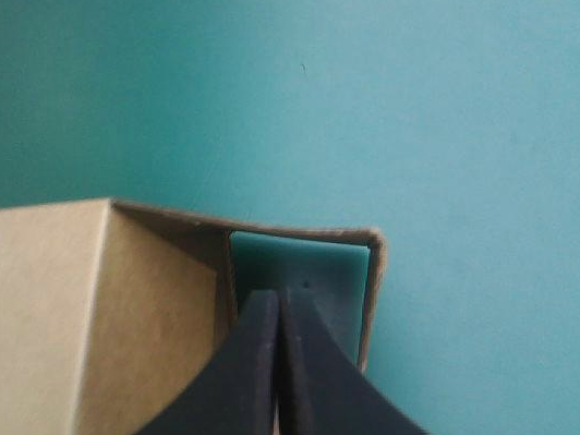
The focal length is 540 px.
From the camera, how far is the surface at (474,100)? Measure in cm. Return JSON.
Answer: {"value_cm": 40.0}
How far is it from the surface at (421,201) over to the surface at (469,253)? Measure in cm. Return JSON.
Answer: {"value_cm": 4.8}
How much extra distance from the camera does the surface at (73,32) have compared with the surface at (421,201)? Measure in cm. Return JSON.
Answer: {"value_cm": 6.9}
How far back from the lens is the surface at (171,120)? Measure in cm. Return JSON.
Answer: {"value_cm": 42.9}
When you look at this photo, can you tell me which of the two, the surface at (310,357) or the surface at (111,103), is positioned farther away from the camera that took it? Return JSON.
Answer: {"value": "surface at (111,103)"}
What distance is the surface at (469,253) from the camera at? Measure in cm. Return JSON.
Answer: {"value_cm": 37.7}
